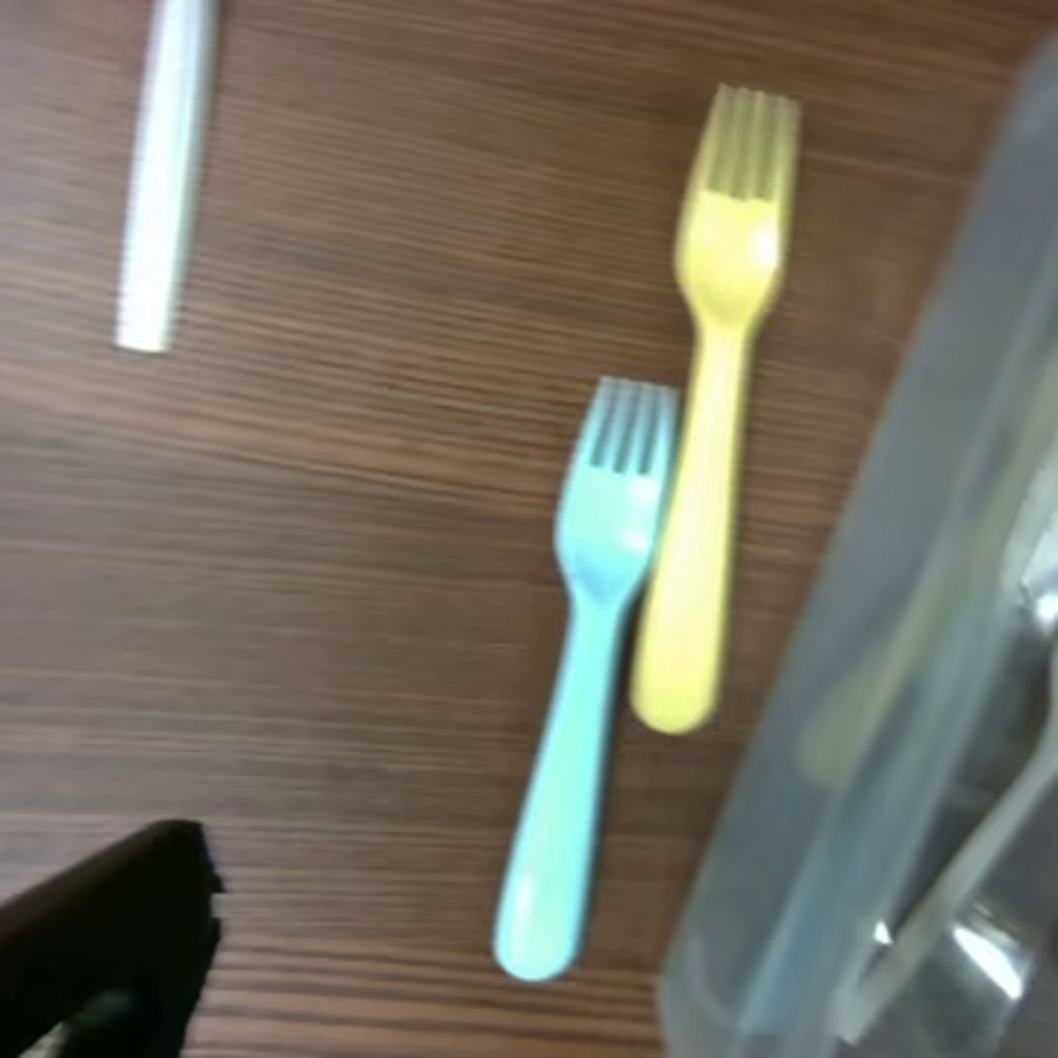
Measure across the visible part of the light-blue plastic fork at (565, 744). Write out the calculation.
True size: about 15.7 cm
Edges: (521, 976), (635, 384)
Apparent size = sqrt((635 - 521)^2 + (976 - 384)^2) = 603 px
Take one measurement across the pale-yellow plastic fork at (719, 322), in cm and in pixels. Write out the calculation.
True size: about 16.4 cm
Edges: (662, 729), (753, 91)
Apparent size = sqrt((753 - 662)^2 + (729 - 91)^2) = 644 px
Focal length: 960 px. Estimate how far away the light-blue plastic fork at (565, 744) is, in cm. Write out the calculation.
Distance from the camera = focal length * true size / apparent size = 960 * 15.7 / 603 = 25.0 cm
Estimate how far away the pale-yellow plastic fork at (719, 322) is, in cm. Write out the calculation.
Distance from the camera = focal length * true size / apparent size = 960 * 16.4 / 644 = 24.4 cm
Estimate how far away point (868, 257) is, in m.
0.251
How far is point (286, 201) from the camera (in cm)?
22.3
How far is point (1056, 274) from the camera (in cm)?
26.0
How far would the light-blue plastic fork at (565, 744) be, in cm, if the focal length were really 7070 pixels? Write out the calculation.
Distance from the camera = focal length * true size / apparent size = 7070 * 15.7 / 603 = 184.1 cm
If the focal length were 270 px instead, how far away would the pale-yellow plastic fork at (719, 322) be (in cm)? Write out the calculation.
Distance from the camera = focal length * true size / apparent size = 270 * 16.4 / 644 = 6.9 cm
